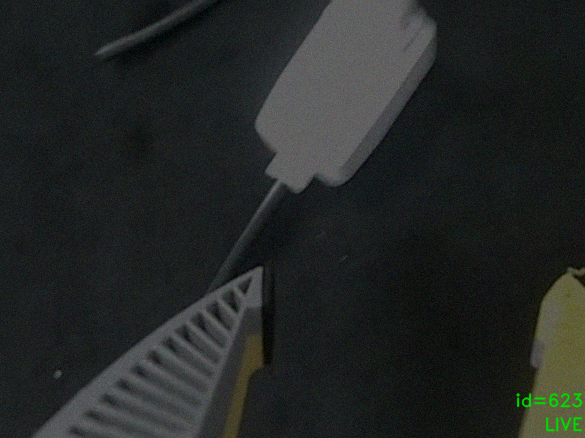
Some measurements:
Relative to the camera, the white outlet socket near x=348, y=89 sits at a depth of sixteen centimetres.
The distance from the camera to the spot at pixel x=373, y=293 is seventeen centimetres.
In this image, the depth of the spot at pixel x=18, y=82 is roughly twenty-one centimetres.
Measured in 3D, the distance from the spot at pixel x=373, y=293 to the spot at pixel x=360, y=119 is five centimetres.
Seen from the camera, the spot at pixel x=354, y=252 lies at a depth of seventeen centimetres.
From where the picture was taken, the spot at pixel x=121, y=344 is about eighteen centimetres away.
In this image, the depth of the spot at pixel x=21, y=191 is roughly twenty centimetres.
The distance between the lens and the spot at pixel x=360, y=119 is sixteen centimetres.
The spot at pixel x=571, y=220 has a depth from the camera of sixteen centimetres.
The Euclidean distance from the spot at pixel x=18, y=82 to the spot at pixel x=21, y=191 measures four centimetres.
